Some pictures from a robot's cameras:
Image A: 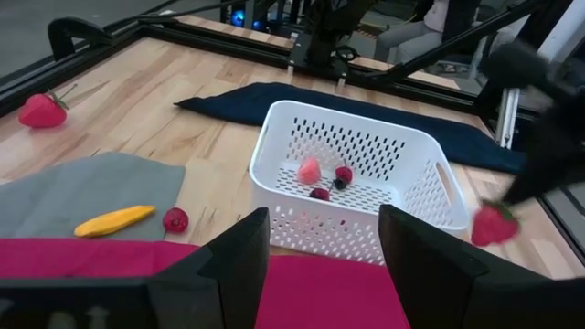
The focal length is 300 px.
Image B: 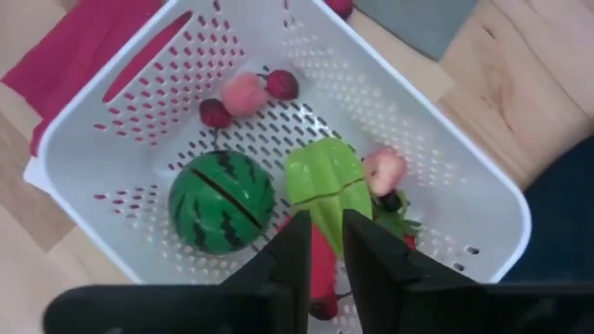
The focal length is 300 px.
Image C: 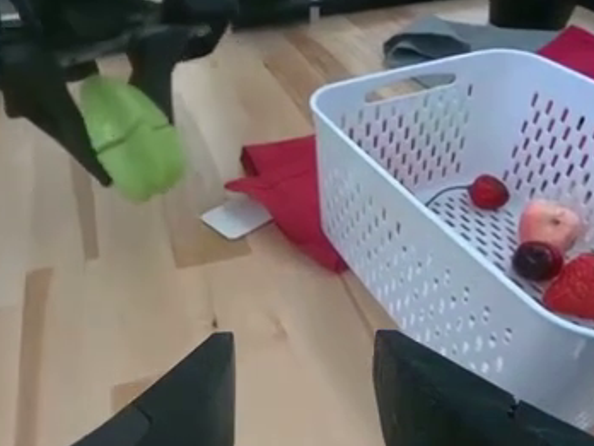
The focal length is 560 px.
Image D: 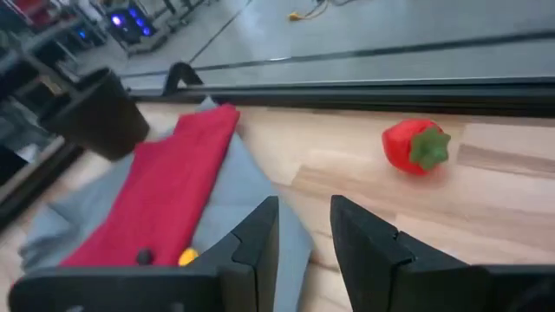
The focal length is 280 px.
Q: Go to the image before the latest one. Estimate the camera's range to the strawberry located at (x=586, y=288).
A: about 0.279 m
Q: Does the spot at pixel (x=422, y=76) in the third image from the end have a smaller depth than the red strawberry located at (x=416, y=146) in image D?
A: no
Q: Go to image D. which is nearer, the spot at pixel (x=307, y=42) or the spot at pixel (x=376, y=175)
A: the spot at pixel (x=376, y=175)
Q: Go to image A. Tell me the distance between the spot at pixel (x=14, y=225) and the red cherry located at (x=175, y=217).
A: about 0.126 m
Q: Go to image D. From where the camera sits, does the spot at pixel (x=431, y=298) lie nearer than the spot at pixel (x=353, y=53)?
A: yes
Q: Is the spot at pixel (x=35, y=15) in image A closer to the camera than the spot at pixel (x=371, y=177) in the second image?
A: no
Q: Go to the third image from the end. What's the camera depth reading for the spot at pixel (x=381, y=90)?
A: about 0.157 m
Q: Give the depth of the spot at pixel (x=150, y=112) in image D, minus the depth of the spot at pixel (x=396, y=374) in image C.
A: 0.393 m
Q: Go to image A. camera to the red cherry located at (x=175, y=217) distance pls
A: about 0.279 m
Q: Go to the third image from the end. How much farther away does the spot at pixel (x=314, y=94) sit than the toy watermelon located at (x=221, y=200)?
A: about 0.050 m
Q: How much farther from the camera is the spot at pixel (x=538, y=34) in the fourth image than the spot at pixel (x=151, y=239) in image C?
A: 1.021 m
